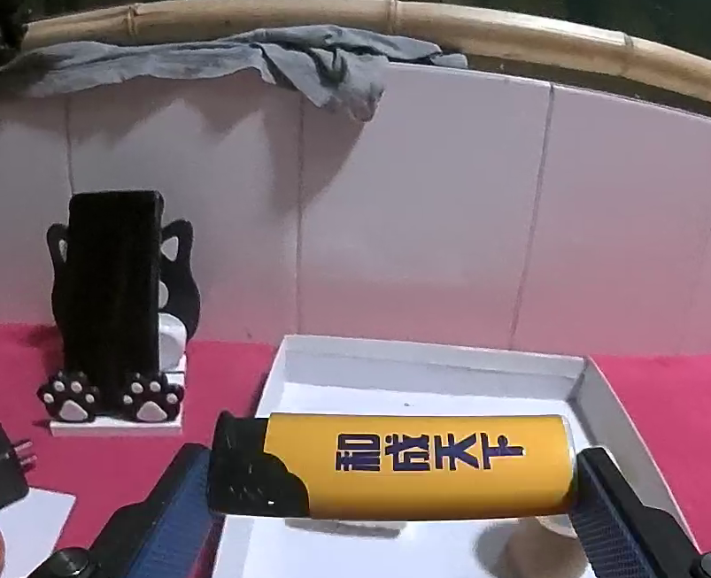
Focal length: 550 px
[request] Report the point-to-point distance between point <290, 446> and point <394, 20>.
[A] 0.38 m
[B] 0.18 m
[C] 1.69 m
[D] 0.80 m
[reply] A
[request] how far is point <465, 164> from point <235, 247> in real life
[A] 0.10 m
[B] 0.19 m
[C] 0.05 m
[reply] B
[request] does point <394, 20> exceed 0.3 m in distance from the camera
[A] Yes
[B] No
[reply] A
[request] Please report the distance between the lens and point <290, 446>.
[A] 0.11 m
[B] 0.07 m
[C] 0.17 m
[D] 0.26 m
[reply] A
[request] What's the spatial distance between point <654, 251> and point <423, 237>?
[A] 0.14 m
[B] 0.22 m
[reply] B
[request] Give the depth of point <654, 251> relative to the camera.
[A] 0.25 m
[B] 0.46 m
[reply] B
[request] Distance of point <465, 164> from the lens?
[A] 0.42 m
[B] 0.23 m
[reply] A
